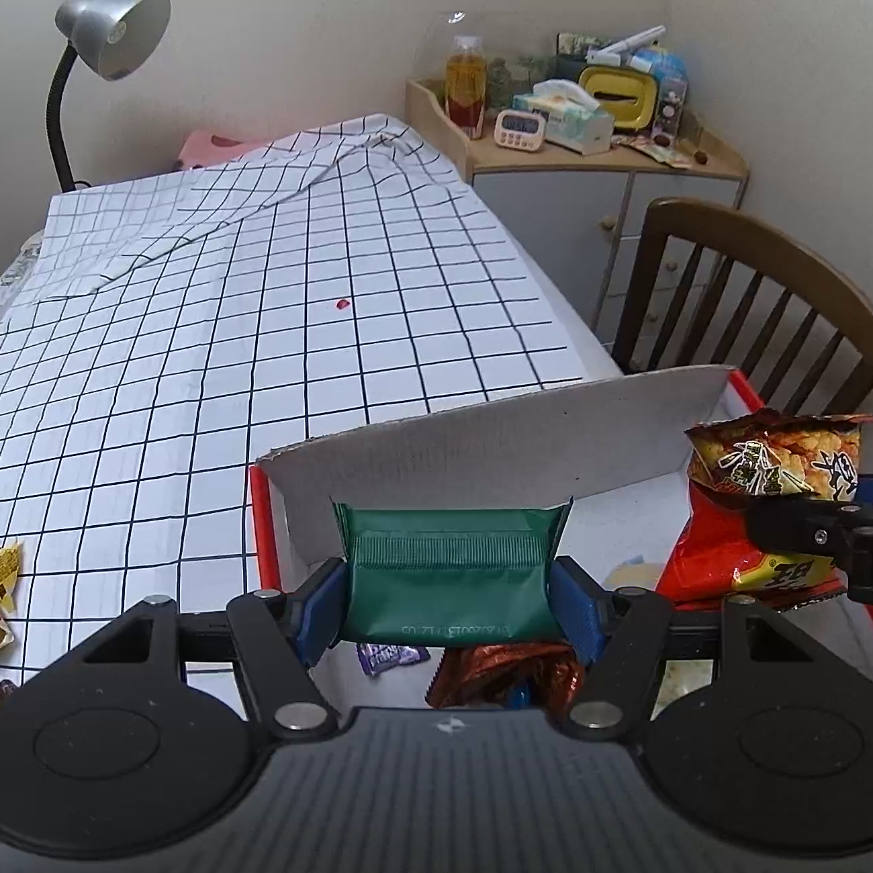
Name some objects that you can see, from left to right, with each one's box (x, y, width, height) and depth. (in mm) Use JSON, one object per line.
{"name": "white cardboard box", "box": [257, 366, 491, 347], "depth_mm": 300}
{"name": "purple candy wrapper", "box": [357, 643, 73, 33], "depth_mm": 263}
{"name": "brown candy wrapper", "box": [426, 643, 158, 72], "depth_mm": 215}
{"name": "white digital timer", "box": [494, 109, 51, 43], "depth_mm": 675}
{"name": "tissue box", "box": [512, 93, 102, 62], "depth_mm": 676}

